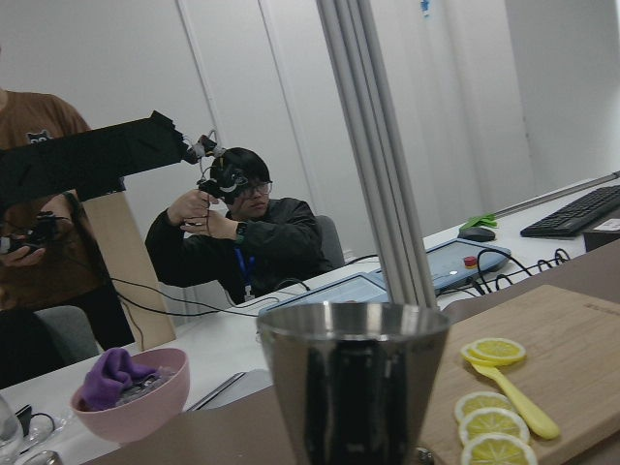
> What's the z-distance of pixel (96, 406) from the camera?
71.9 centimeters
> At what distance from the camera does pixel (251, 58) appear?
243.1 centimeters
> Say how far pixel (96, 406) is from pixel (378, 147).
59.5 centimeters
